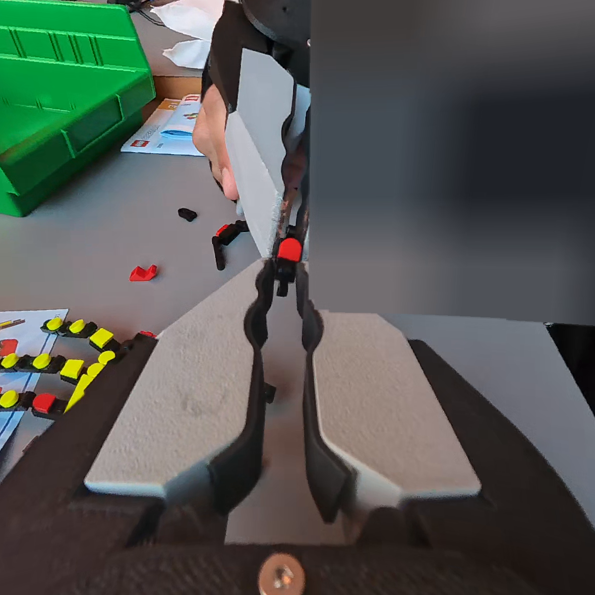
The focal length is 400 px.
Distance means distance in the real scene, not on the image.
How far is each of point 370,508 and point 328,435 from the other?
1.3cm

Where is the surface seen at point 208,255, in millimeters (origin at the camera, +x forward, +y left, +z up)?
(282, 64, 30)

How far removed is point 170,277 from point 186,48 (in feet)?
1.078

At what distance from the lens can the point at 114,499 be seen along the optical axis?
62 millimetres

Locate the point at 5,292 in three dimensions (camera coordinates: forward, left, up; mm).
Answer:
(252, 188, 3)

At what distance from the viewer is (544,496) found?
0.064m

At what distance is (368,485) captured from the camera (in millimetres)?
66

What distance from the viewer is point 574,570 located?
55 mm

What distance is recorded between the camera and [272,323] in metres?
0.239

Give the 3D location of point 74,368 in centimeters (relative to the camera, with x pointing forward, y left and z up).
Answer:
(19.1, 10.9, -3.5)

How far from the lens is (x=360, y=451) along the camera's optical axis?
0.229 ft

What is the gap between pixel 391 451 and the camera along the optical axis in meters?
0.070

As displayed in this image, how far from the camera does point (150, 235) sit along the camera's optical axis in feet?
0.971

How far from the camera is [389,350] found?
0.092m
